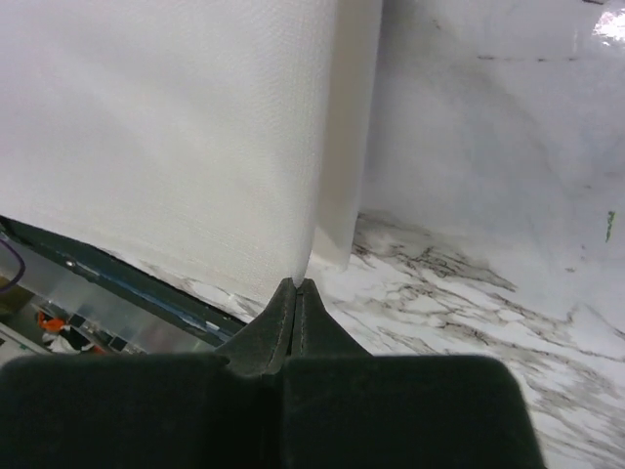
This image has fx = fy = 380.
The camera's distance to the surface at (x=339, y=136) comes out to 4.5in.
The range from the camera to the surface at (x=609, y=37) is 3.2in.
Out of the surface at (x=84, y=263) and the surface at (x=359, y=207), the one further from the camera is the surface at (x=84, y=263).
